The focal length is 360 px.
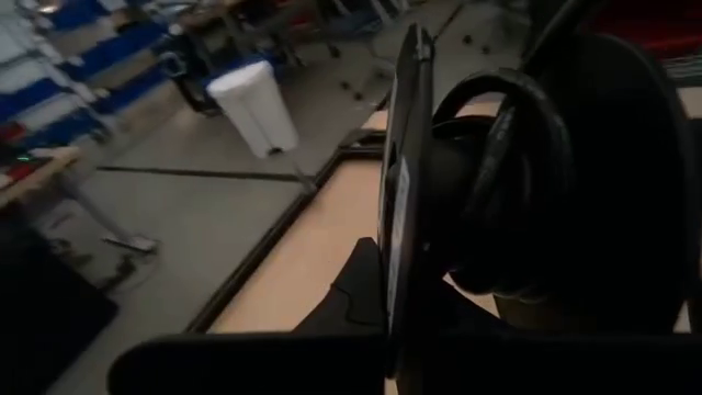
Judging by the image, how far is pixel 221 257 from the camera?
1980 mm

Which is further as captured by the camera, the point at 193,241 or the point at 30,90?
the point at 30,90

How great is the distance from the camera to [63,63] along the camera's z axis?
418.0cm

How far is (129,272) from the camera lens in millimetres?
2188

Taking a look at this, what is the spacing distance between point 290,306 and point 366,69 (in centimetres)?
308.0

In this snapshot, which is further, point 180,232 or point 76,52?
point 76,52

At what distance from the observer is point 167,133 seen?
164.31 inches

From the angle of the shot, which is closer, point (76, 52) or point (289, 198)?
point (289, 198)

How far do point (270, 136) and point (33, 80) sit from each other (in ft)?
11.500

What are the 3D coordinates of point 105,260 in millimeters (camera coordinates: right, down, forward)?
(-1699, 414, 2414)

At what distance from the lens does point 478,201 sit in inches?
3.48

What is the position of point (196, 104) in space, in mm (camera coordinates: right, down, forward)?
(-1727, -1057, 3904)

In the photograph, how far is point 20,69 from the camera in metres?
3.971

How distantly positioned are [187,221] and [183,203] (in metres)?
0.280

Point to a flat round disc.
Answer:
(400, 209)

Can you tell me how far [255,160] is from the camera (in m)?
2.770

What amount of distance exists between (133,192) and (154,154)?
0.748 m

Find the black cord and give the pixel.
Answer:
(516, 175)

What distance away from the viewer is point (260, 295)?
1.669 feet
